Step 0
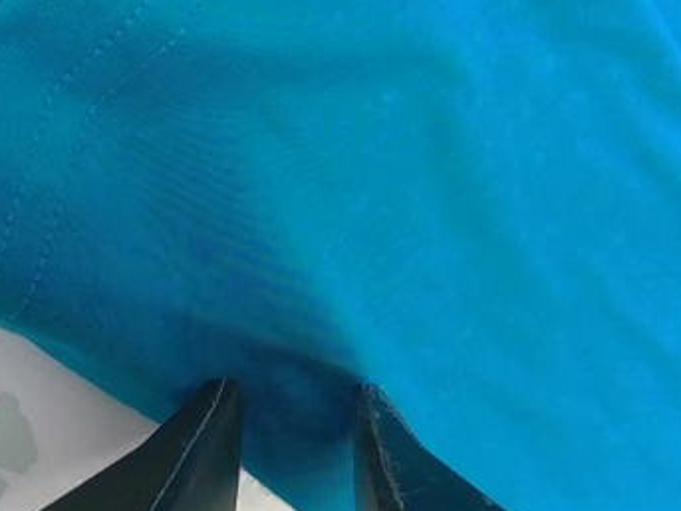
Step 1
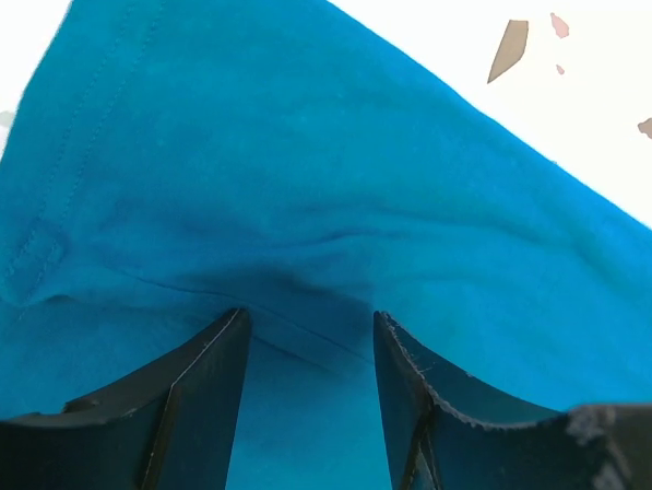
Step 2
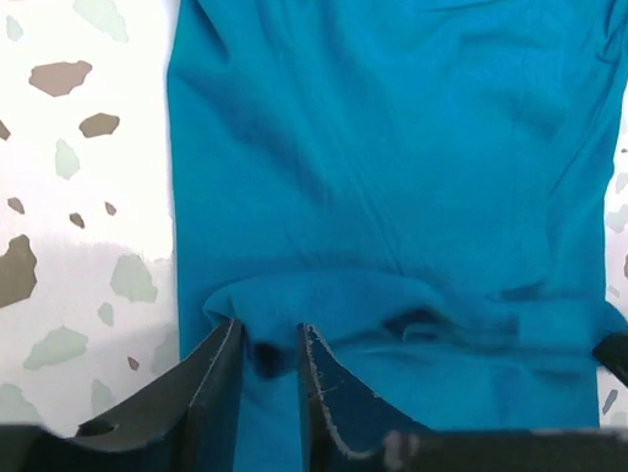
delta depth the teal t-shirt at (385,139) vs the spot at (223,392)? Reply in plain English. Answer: The teal t-shirt at (385,139) is 123 millimeters farther back.
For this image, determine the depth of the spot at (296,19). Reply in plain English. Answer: It's 200 millimeters away.
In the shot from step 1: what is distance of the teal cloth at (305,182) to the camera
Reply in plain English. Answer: 149 millimeters from the camera.
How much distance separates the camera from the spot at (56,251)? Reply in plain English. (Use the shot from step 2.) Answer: Depth: 161 millimeters.
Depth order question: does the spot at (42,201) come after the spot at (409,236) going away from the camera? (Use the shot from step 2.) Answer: No
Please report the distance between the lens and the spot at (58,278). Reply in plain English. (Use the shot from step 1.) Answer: That's 137 millimeters.
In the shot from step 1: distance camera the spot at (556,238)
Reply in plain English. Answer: Its depth is about 174 millimeters.
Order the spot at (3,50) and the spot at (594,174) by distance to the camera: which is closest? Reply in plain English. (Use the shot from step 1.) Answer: The spot at (3,50) is nearer.
